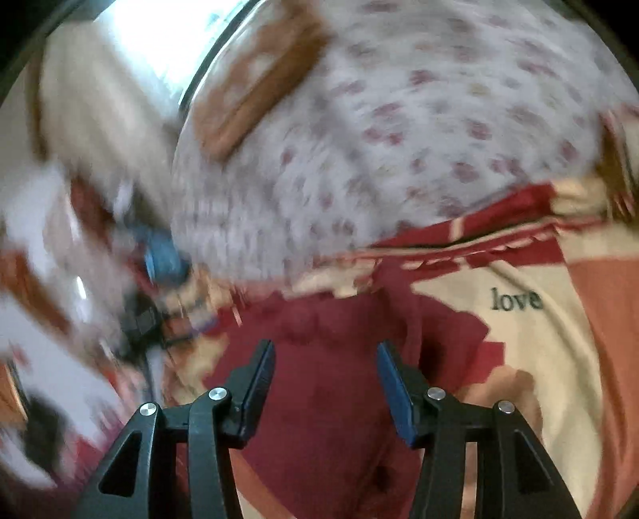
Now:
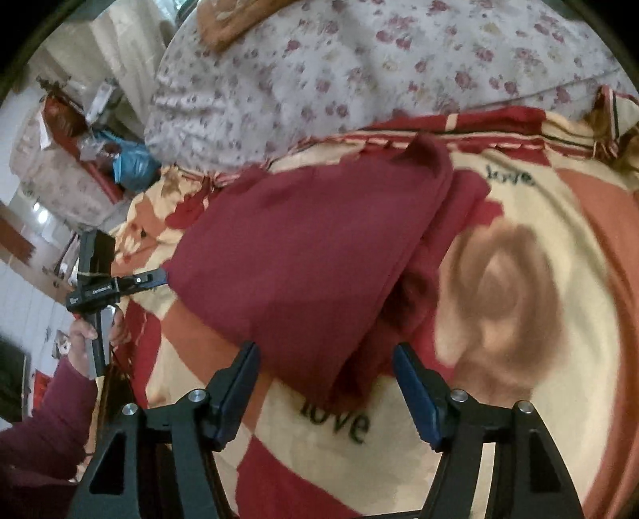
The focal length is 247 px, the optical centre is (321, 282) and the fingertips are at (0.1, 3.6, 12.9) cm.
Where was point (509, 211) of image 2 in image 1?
[510, 355]
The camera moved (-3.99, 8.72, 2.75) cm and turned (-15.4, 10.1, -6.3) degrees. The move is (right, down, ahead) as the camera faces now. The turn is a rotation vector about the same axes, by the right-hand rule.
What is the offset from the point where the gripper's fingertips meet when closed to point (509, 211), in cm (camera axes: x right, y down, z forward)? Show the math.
Match in image 1: (510, 355)
Lens distortion: too large to triangulate
Depth: about 15.5 cm
Right of the camera: about 15.6 cm
Down from the camera: about -6.0 cm
From the fingertips = (right, down, depth) - fingertips = (15.6, -6.0, 15.5) - (0.1, 3.6, 12.9) = (15.5, -9.6, 2.6) cm
Between the fingers? no
